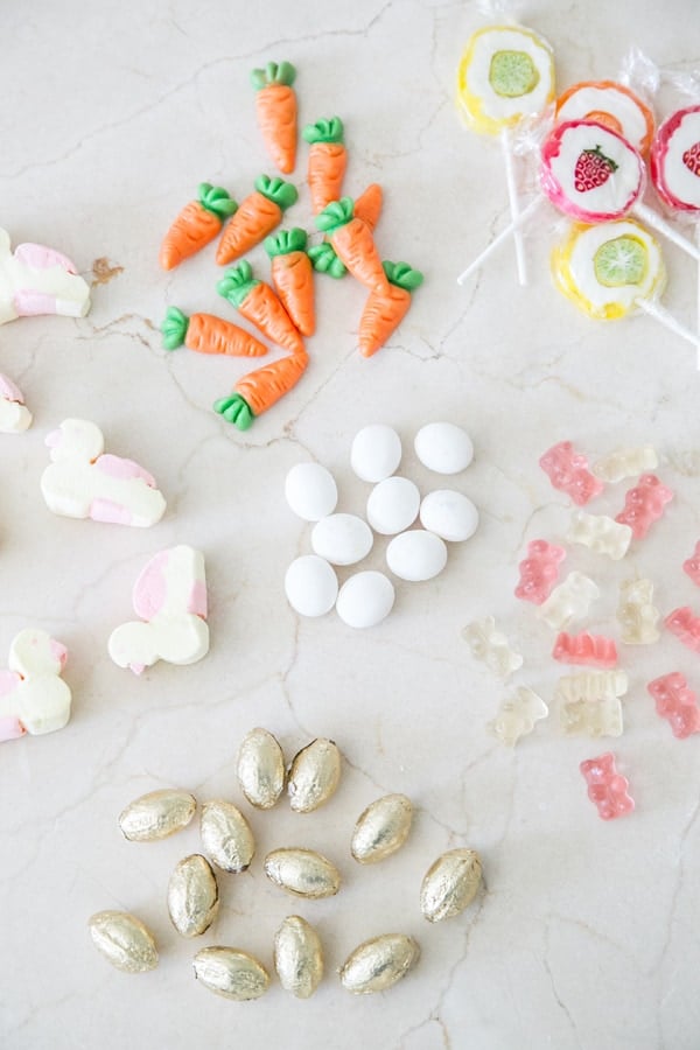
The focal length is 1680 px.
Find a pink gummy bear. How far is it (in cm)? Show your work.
Position in the image: (607, 786)
Opposite edges: (594, 758), (621, 816)
Span in the image = sqrt((621 - 594)^2 + (816 - 758)^2) = 64 px
Physical span ≈ 2.1 cm
Depth = focal length * physical span / span in the image = 1680 * 2.1 / 64 = 55.1 cm
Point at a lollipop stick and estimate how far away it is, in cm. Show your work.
Position in the image: (513, 203)
Opposite edges: (504, 127), (524, 285)
Span in the image = sqrt((524 - 504)^2 + (285 - 127)^2) = 159 px
Physical span ≈ 5.7 cm
Depth = focal length * physical span / span in the image = 1680 * 5.7 / 159 = 60.2 cm
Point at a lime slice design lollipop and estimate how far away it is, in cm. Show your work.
Position in the image: (504, 93)
Opposite edges: (502, 26), (520, 282)
Span in the image = sqrt((520 - 502)^2 + (282 - 26)^2) = 257 px
Physical span ≈ 9.2 cm
Depth = focal length * physical span / span in the image = 1680 * 9.2 / 257 = 60.1 cm
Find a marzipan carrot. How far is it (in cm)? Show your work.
Position in the image: (277, 112)
Opposite edges: (271, 62), (285, 174)
Span in the image = sqrt((285 - 271)^2 + (174 - 62)^2) = 113 px
Physical span ≈ 4.1 cm
Depth = focal length * physical span / span in the image = 1680 * 4.1 / 113 = 61.0 cm
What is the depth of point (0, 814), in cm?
57.3
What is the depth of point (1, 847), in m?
0.571
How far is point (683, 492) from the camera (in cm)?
59.2
